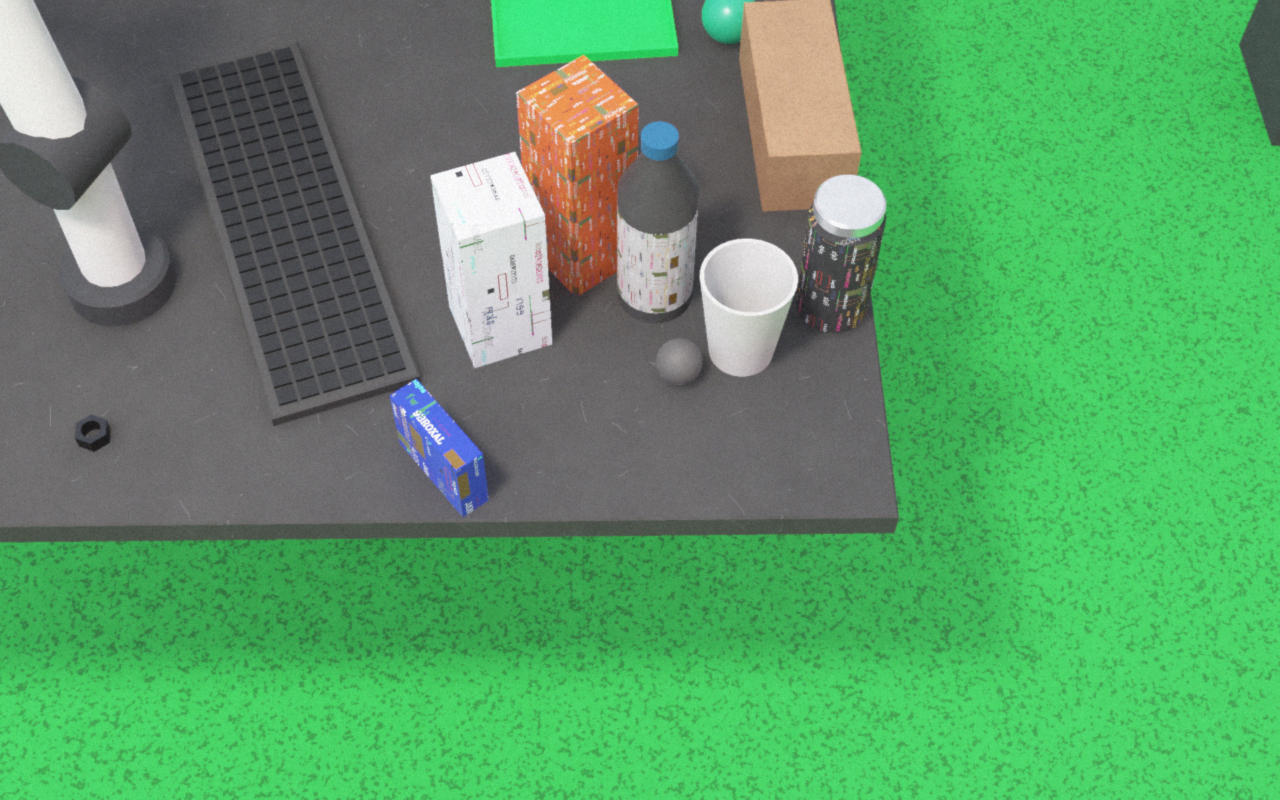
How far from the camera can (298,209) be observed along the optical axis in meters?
1.476

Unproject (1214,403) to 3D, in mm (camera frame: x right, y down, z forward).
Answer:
(793, 5, 2214)

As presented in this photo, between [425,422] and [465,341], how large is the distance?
0.143m

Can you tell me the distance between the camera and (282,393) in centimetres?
136.1

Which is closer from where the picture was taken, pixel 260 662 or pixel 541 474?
pixel 541 474

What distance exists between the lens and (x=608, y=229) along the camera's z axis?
1401 mm

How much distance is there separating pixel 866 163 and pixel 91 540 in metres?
1.463

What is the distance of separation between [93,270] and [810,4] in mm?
711

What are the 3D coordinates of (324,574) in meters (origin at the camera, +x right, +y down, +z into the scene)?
(-0.404, 0.223, 2.051)

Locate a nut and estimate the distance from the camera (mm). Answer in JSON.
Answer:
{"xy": [89, 426], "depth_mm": 1353}

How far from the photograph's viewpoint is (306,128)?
153.5 cm

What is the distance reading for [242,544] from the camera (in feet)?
6.804

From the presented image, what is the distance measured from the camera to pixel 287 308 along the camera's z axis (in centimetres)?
141.2

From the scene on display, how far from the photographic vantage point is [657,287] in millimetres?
1385

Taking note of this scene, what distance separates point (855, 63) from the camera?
8.450 feet

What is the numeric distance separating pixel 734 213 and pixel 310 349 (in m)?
0.412

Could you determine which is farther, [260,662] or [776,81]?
[260,662]
